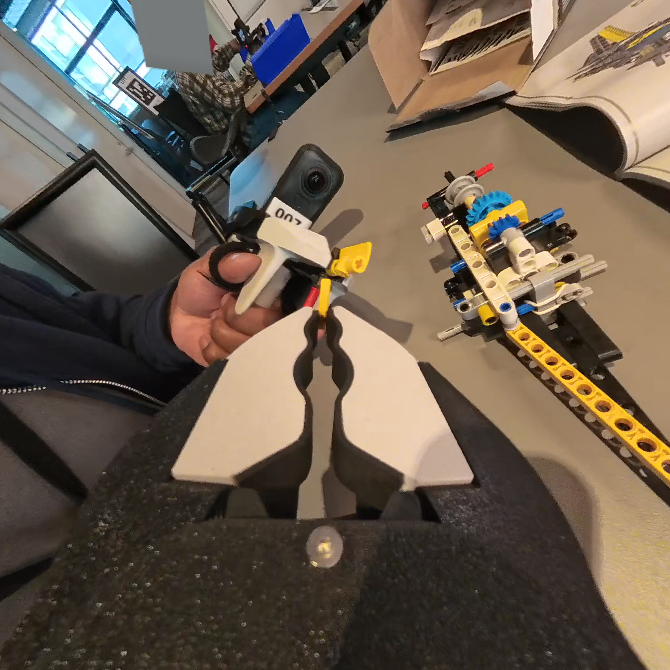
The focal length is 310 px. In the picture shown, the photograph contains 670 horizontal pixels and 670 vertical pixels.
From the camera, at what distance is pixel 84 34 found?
333.0 centimetres

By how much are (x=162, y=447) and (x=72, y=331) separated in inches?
11.89

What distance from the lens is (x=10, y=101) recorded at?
2.214m

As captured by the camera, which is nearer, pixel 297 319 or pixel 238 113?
pixel 297 319

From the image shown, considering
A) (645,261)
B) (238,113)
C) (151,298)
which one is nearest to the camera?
(645,261)

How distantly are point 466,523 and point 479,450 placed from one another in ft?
0.060

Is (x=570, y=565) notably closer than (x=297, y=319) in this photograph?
Yes

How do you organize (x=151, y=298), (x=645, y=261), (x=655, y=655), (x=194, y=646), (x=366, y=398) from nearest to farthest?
(x=194, y=646)
(x=366, y=398)
(x=655, y=655)
(x=645, y=261)
(x=151, y=298)

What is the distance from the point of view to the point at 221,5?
3.858m

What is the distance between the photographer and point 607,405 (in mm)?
124

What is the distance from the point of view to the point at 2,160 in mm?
2003

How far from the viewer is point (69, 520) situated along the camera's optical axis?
0.187 meters

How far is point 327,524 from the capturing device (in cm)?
5.3

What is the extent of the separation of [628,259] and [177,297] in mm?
306

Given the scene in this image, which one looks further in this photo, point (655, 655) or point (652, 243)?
point (652, 243)

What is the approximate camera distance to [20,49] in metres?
2.687

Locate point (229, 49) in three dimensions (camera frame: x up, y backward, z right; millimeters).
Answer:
(2239, -2371, -838)

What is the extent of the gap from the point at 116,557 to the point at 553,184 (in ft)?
0.906

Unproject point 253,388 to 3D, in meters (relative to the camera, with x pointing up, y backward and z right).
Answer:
(-0.015, -0.084, -0.023)

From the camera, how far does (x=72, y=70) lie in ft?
10.977

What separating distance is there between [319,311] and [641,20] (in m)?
0.309

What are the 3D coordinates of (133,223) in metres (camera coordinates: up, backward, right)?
(0.258, -0.696, -0.468)

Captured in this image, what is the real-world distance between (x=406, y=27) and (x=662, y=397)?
0.429 metres
